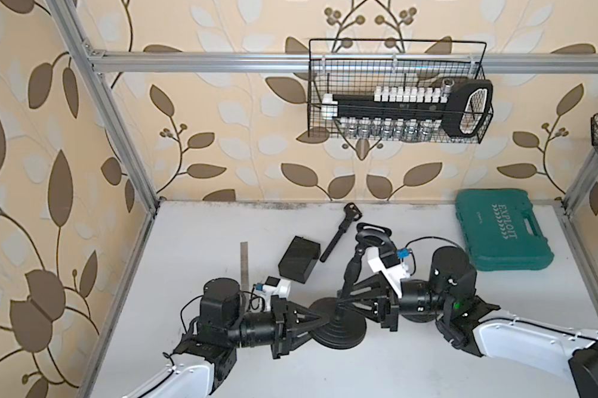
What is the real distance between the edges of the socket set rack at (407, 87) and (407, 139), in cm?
10.5
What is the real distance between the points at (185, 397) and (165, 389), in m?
0.042
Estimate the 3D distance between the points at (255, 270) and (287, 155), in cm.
31.1
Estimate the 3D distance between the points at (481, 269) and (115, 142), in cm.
95.2
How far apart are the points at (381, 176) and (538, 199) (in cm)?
45.7
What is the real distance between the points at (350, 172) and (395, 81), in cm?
29.9
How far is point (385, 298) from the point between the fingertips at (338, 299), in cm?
8.7
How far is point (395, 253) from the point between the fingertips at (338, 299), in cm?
14.0
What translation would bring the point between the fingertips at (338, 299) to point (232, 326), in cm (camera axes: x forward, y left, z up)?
-7.0, 16.7, -3.4
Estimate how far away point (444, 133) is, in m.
0.894
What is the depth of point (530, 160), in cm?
114.9
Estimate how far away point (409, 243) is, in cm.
68.9
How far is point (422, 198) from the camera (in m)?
1.249
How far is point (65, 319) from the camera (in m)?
0.880
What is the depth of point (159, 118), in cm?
105.6
